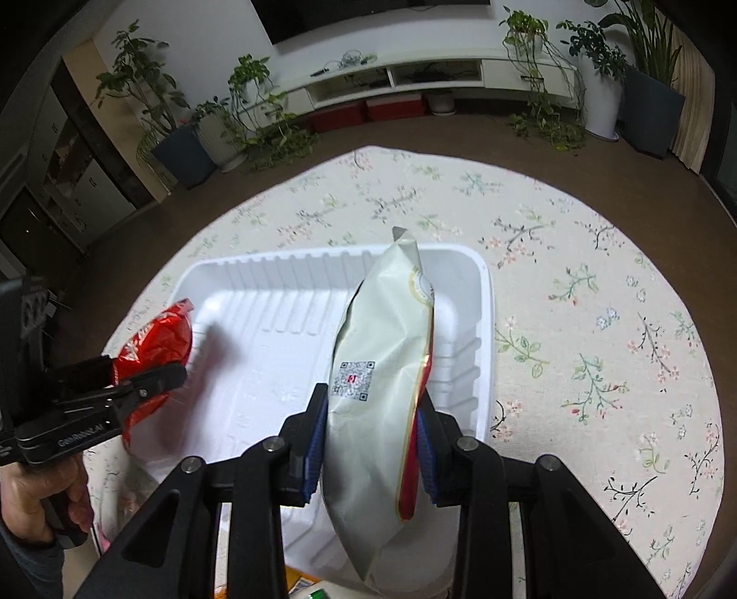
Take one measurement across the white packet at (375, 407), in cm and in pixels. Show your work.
Actual size ~ 3.3 cm
Edges: (329, 402), (415, 412)
Size in pixels = sqrt((415 - 329)**2 + (412 - 402)**2) = 87 px
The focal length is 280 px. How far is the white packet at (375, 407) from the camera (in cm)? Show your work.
Distance = focal length * actual size / size in pixels = 280 * 3.3 / 87 = 10.6 cm
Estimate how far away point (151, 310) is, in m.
0.281
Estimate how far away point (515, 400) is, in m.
0.139
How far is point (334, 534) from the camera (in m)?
0.121
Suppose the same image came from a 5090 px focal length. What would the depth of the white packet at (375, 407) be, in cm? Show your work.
Distance = focal length * actual size / size in pixels = 5090 * 3.3 / 87 = 193.1 cm
